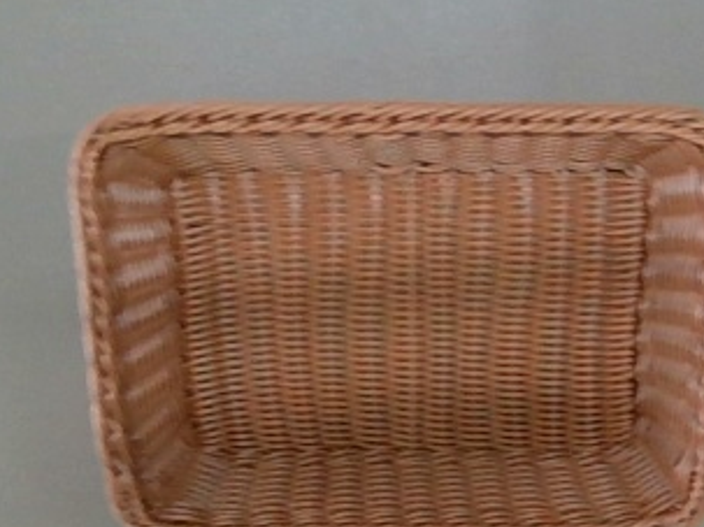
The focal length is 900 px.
Length of the straight line joining the spot at pixel (200, 193) and the brown wicker basket @ (119, 319)? I need it in centimetres.
8.6 centimetres
For the log: distance between the spot at pixel (242, 388) and the spot at pixel (298, 435)? I need it in centimetres.
4.4 centimetres
Please estimate how far the spot at pixel (389, 22) lies from the spot at pixel (365, 240). I need it in centimetres.
12.1 centimetres
Estimate the distance from the camera to the brown wicker basket @ (119, 319). I need it in centimetres.
48.7 centimetres
Say the depth of the spot at pixel (389, 22). I need it in centimetres.
50.2 centimetres
